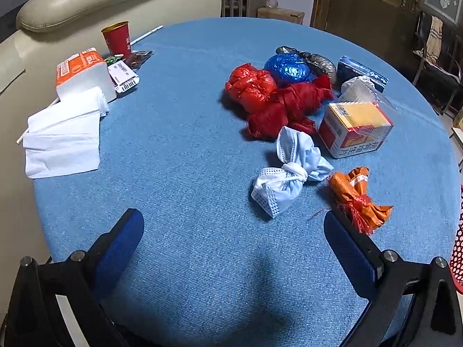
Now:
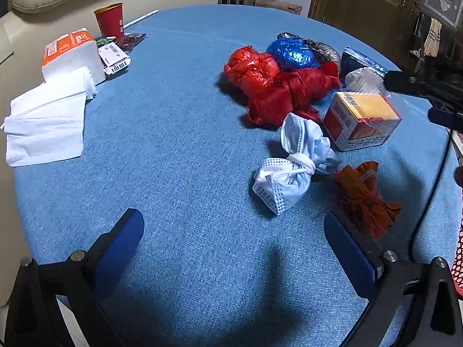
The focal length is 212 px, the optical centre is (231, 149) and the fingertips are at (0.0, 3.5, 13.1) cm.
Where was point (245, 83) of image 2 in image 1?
[245, 99]
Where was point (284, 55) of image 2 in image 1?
[280, 70]
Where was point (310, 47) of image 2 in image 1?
[306, 60]
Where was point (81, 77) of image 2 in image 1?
[94, 96]
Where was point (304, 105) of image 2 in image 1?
[298, 117]
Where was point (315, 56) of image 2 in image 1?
[311, 69]
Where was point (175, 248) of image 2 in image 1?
[184, 247]
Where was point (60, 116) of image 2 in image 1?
[76, 132]
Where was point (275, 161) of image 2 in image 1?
[271, 170]
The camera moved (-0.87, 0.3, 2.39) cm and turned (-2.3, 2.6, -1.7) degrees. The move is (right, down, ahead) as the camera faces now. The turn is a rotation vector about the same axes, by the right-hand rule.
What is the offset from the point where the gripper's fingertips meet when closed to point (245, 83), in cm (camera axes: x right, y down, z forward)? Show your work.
Same point in image 1: (245, 99)
Lens distortion: small
Without the rotation = (245, 99) rotated by (2.3, -2.6, 1.7) degrees = (237, 90)
Shift in x = 237 - 245 = -8 px, too small to triangulate
Estimated depth ≈ 22.4 cm
Right of the camera ≈ 1.5 cm
Down from the camera ≈ -7.3 cm
Offset = (right, down, depth) - fingertips = (1.5, -7.3, 22.4) - (0.0, 3.5, 13.1) = (1.5, -10.8, 9.3) cm
Is that point where the fingertips would close? no
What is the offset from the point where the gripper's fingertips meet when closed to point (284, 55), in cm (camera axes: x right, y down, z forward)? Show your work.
Same point in image 1: (280, 70)
Lens distortion: too large to triangulate
Estimated depth ≈ 23.5 cm
Right of the camera ≈ 6.4 cm
Down from the camera ≈ -11.6 cm
Offset = (right, down, depth) - fingertips = (6.4, -11.6, 23.5) - (0.0, 3.5, 13.1) = (6.4, -15.1, 10.4) cm
Is that point where the fingertips would close? no
